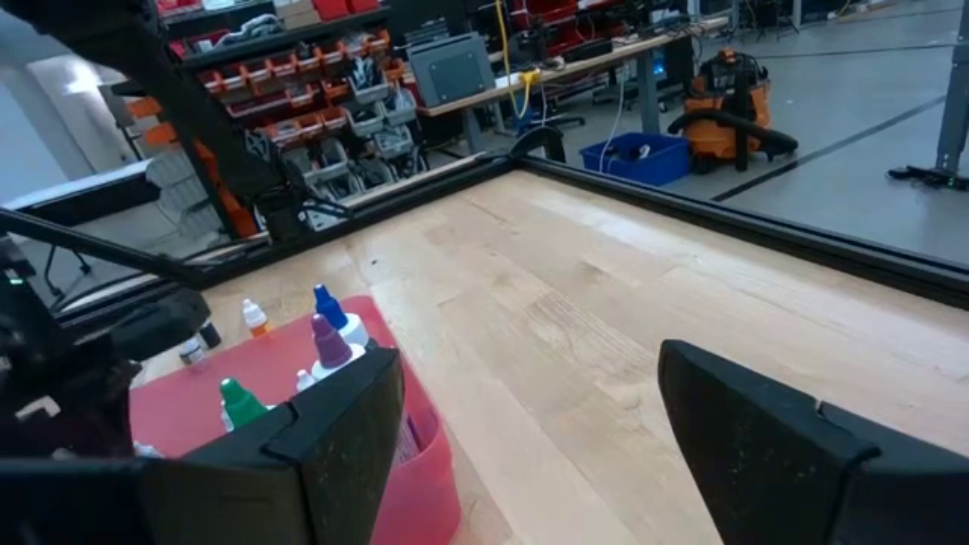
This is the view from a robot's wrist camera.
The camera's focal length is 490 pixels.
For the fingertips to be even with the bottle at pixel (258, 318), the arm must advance 31.6 cm.
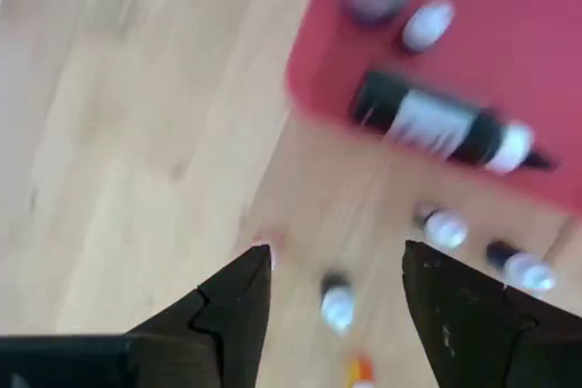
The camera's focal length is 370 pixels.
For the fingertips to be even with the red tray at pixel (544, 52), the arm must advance 13.5 cm.
